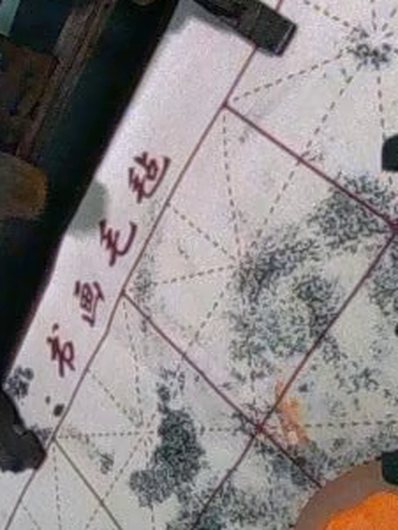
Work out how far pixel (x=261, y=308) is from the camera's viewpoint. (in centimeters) It's about 29.0 centimetres away.
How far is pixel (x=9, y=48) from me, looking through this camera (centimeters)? The camera is 27.2 centimetres from pixel (x=9, y=48).
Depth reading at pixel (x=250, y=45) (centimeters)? Estimated at 30.1 centimetres.
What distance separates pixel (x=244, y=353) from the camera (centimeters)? 29.5 centimetres, roughly.
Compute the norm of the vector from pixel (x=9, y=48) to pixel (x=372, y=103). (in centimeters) 13.8 centimetres or so.
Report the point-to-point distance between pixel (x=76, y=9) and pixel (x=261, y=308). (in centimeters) Close to 14.0 centimetres.
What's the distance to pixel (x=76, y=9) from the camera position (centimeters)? I'd say 28.3 centimetres.
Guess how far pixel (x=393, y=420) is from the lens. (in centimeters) The camera is 25.3 centimetres from pixel (x=393, y=420).
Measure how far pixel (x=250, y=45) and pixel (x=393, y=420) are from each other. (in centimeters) Somewhere around 16.4 centimetres.
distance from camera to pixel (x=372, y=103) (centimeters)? Maybe 26.4 centimetres.
